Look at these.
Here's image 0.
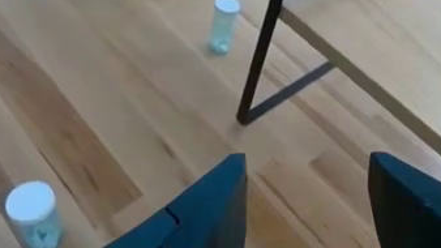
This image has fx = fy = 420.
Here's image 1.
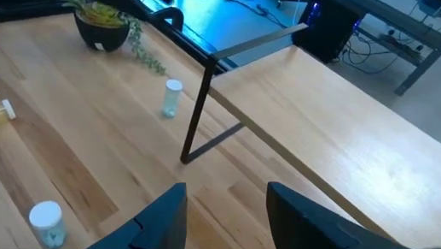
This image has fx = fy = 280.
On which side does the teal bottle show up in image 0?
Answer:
left
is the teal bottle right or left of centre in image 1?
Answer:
left
